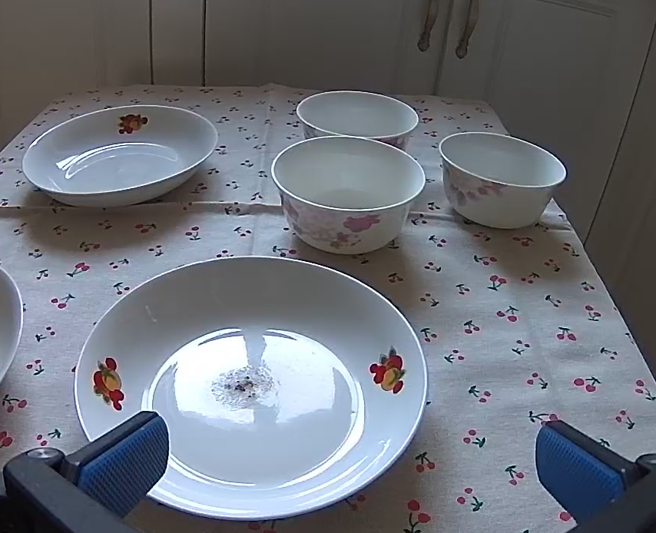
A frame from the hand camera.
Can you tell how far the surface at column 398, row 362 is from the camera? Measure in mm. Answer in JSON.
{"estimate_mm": 303}

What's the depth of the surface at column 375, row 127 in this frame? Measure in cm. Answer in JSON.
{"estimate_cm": 54.9}

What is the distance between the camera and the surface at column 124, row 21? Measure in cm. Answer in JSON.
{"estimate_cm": 81.2}

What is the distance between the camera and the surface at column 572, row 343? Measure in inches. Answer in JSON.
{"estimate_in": 14.0}

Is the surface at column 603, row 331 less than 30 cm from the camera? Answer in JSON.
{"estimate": false}

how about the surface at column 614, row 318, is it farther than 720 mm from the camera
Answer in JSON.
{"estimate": false}

